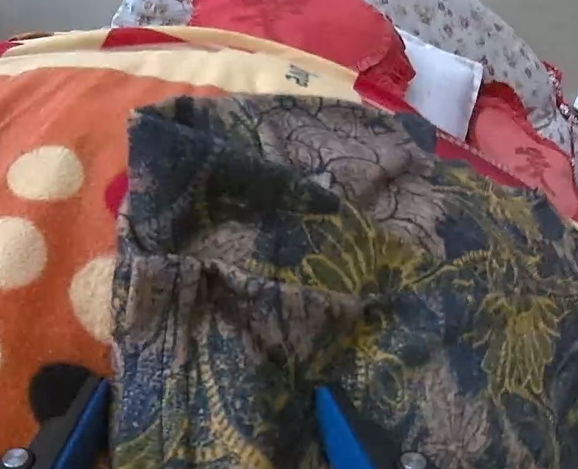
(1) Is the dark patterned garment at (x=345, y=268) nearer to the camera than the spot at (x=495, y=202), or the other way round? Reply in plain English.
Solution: The dark patterned garment at (x=345, y=268) is the nearer one.
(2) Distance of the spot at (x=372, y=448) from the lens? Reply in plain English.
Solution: Maybe 8 centimeters.
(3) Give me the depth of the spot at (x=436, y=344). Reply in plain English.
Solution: Close to 13 centimeters.
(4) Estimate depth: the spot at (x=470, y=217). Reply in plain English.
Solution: 17 centimeters or so.
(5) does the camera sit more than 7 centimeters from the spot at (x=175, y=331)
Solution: yes
